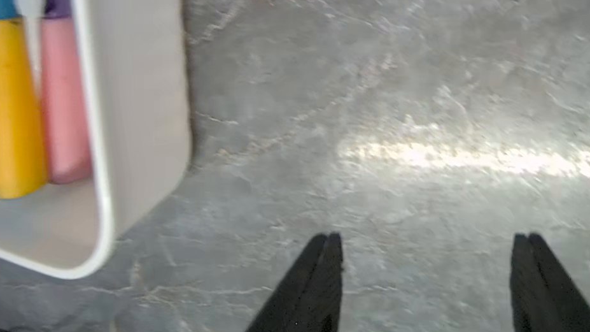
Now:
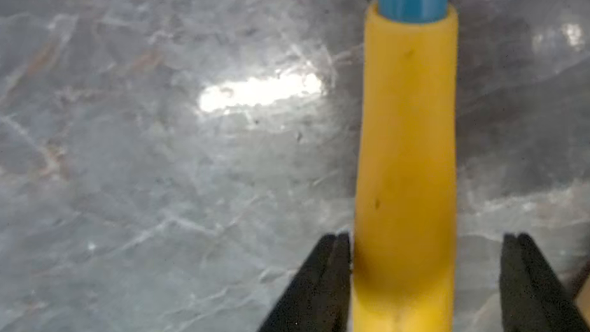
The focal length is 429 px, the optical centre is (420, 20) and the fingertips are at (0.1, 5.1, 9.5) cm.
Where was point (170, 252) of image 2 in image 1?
[507, 195]
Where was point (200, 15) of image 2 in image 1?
[571, 73]
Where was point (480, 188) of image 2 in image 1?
out of view
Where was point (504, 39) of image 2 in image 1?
out of view
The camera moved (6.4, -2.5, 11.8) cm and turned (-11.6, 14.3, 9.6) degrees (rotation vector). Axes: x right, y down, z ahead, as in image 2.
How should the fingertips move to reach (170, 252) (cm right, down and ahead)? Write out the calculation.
Match in image 1: (507, 195)
Lens distortion: small
With the camera's turn undone = (507, 195) rotated by (11.6, -14.3, -9.6) degrees = (416, 91)
Shift in x = 416 − 170 = 246 px
Pixels from centre = 416 − 420 = -4 px
Depth = (focal length × move right − pixels from centre × move ahead) / shift = (429 × 6.4 − (-4) × 11.8) / 246 = (2745.6 − (-47.2)) / 246 = 2792.8 / 246 = 11.4 cm
Right of the camera ≈ -6.7 cm
Down from the camera ≈ 5.8 cm
Offset = (right, down, depth) − fingertips = (-6.7, 5.8, 11.4) − (0.1, 5.1, 9.5) = (-6.8, 0.7, 1.9) cm
Between the fingers? no
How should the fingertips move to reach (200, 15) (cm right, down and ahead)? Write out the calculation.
Match in image 1: (571, 73)
Lens distortion: small
With the camera's turn undone = (571, 73) rotated by (11.6, -14.3, -9.6) degrees = (458, -31)
Shift in x = 458 − 200 = 258 px
Pixels from centre = 458 − 420 = 38 px
Depth = (focal length × move right − pixels from centre × move ahead) / shift = (429 × 6.4 − 38 × 11.8) / 258 = (2745.6 − 448.4) / 258 = 2297.2 / 258 = 8.9 cm
Right of the camera = (x − centre x) × depth / focal length = (200 − 420) × 8.9 / 429 = -4.6 cm
Down from the camera = (y − centre y) × depth / focal length = (15 − 20) × 8.9 / 429 = -0.1 cm
Offset = (right, down, depth) − fingertips = (-4.6, -0.1, 8.9) − (0.1, 5.1, 9.5) = (-4.7, -5.2, -0.6) cm
Between the fingers? no
